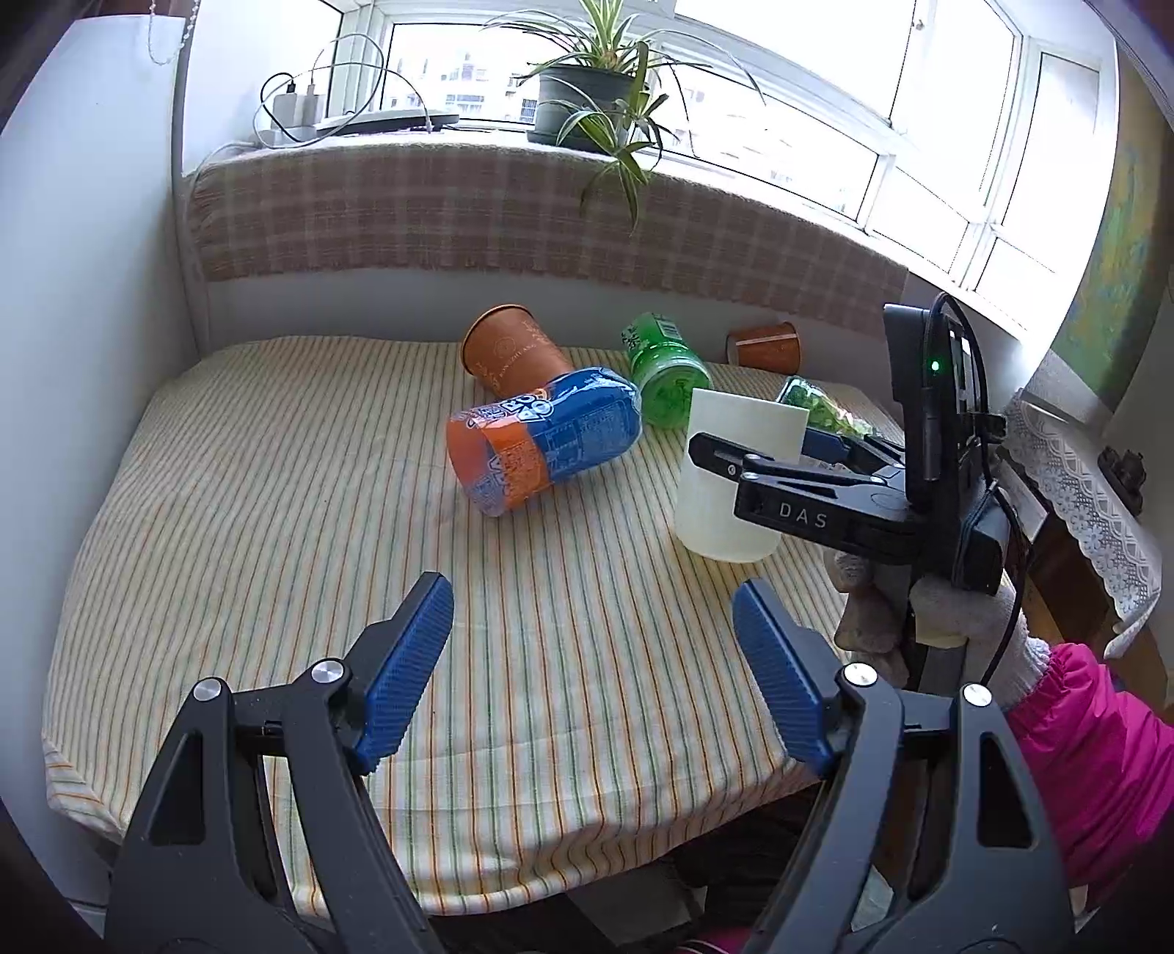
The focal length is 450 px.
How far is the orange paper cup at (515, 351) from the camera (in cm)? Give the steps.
Physical size: about 6.4 cm
Endpoints: (479, 382), (542, 329)
Size in the image = sqrt((542 - 479)^2 + (382 - 329)^2) = 82 px
Distance from the camera = focal length * physical size / size in the image = 450 * 6.4 / 82 = 35.1 cm
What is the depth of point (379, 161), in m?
0.317
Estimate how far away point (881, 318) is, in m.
0.548
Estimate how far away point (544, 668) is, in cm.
21.0
